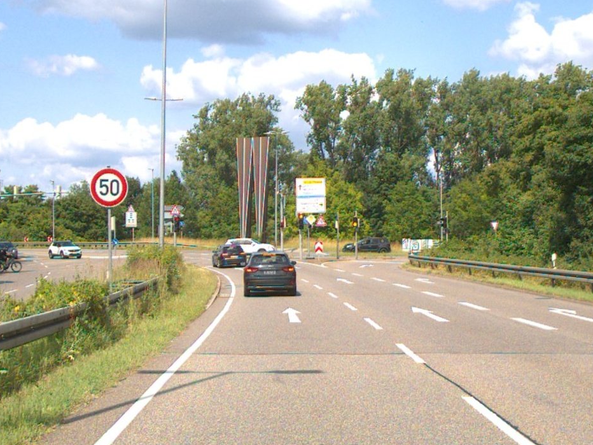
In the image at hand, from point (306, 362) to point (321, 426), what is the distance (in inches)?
206

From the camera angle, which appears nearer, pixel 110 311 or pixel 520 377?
pixel 520 377

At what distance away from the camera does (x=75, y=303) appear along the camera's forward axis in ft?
50.0

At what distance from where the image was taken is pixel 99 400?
34.0ft

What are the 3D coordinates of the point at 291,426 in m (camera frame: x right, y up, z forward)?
(-0.04, -1.73, 9.10)

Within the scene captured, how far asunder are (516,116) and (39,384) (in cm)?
6784

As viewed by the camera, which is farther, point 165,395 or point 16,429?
point 165,395

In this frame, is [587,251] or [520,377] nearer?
[520,377]

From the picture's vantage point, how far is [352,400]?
10.7 meters

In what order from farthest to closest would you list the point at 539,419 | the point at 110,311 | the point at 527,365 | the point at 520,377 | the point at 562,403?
the point at 110,311, the point at 527,365, the point at 520,377, the point at 562,403, the point at 539,419

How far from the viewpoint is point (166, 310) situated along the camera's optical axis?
909 inches

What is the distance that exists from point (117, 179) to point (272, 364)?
7.77 metres

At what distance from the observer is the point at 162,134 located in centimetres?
3442

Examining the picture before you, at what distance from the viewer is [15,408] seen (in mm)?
9282

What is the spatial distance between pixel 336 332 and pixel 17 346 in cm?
876

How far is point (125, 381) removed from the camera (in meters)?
12.0

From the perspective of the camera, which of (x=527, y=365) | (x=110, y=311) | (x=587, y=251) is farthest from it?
(x=587, y=251)

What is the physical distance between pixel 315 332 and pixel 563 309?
30.9 feet

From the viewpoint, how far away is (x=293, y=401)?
34.6ft

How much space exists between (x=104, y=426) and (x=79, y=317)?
235 inches

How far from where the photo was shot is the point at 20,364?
36.6 ft

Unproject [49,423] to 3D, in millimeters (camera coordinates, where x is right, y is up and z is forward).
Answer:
(-2103, -1632, 8710)

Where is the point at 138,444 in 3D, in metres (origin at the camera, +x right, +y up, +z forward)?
(-1.25, -1.67, 8.07)
